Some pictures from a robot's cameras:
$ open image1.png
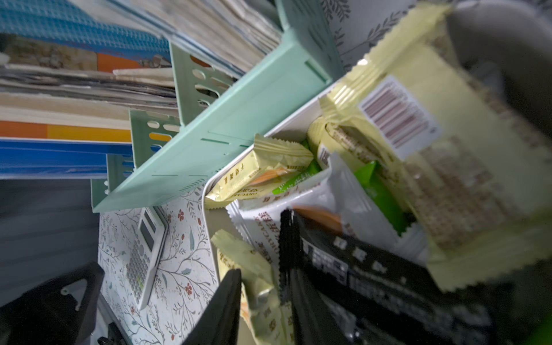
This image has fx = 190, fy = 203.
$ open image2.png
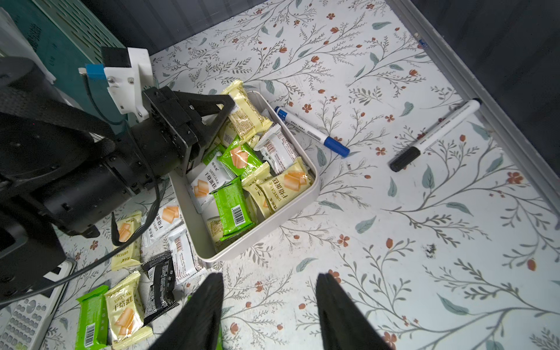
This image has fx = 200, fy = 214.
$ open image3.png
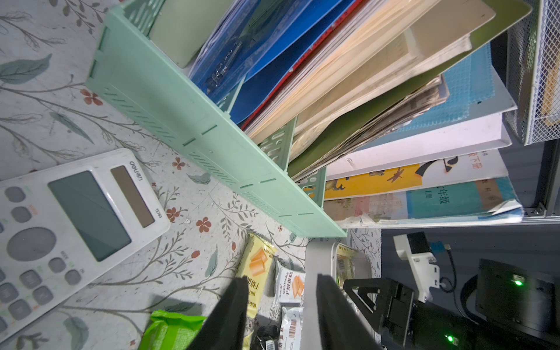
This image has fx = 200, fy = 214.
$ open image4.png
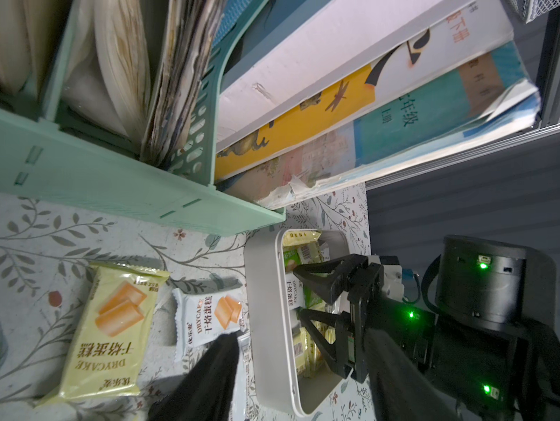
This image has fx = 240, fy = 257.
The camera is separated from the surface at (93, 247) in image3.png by 5.5 inches.
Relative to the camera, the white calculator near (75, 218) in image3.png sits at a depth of 5.3 inches.
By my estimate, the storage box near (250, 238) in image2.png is 9.9 inches from the camera.
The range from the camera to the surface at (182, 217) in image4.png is 8.2 inches.
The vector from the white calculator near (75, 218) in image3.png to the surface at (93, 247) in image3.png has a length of 0.9 inches.
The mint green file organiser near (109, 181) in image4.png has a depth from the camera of 5.8 inches.
